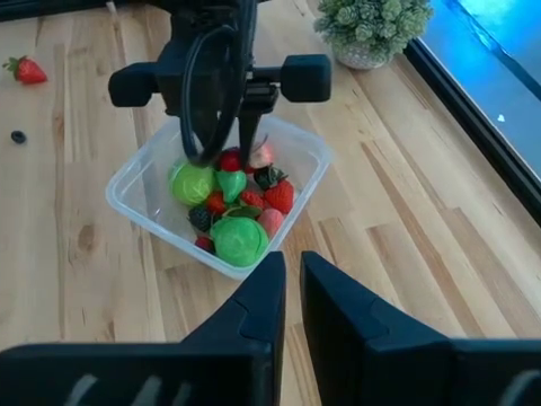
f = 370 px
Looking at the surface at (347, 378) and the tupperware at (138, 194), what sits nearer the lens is the surface at (347, 378).
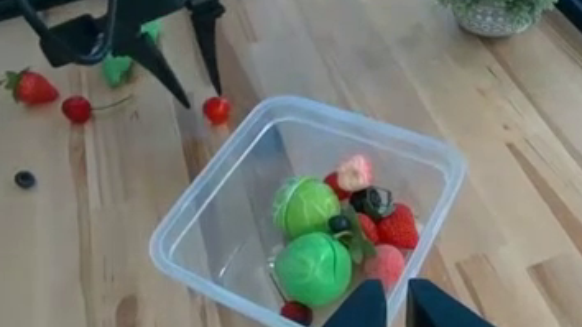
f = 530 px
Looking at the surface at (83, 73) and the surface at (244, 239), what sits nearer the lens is the surface at (244, 239).
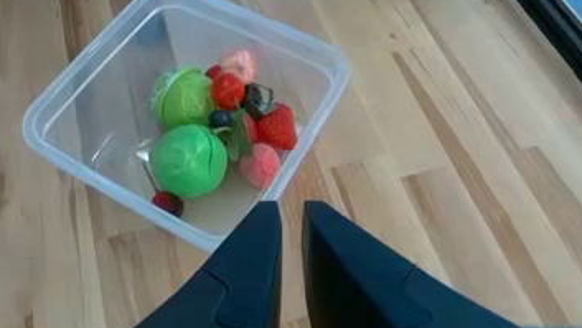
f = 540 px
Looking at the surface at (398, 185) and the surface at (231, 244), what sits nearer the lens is the surface at (231, 244).
